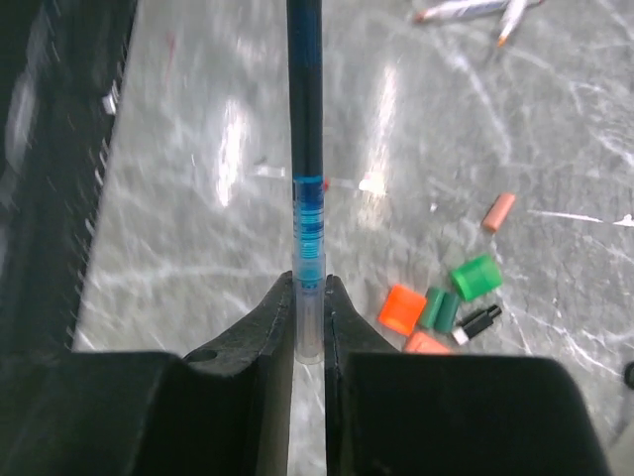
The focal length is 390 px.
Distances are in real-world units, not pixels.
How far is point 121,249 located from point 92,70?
0.141 meters

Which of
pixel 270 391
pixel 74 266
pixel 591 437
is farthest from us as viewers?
pixel 74 266

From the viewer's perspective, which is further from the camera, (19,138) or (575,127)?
(575,127)

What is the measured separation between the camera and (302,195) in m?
0.120

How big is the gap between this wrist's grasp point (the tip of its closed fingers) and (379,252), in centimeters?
16.0

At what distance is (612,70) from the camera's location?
1.048 ft

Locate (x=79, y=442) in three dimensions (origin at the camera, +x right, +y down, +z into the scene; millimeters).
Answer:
(-19, 16, 30)

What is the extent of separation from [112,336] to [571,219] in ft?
1.208

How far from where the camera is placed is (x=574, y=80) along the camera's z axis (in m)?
0.317

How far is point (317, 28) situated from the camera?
0.106m

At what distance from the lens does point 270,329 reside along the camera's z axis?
93mm

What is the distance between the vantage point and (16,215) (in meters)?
0.290

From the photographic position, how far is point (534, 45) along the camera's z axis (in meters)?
0.318

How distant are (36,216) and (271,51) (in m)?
0.221

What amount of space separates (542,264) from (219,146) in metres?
0.271

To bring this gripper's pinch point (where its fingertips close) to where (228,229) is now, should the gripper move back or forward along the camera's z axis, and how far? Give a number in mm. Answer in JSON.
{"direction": "forward", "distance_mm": 149}

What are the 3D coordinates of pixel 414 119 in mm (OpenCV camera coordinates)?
(72, -93, 310)

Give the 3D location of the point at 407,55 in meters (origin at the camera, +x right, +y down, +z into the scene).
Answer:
(0.067, -0.146, 0.313)

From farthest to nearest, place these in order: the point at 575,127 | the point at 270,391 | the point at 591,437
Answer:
1. the point at 575,127
2. the point at 270,391
3. the point at 591,437

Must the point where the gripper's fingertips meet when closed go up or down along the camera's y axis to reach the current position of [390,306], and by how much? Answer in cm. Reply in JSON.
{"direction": "down", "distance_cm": 3.4}

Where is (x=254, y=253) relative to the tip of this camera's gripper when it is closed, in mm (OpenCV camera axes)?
(-48, -5, 149)

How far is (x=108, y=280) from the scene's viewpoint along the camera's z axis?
0.293m

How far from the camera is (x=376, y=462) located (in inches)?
1.15

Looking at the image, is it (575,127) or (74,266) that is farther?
(575,127)

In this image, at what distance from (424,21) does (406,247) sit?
0.609ft
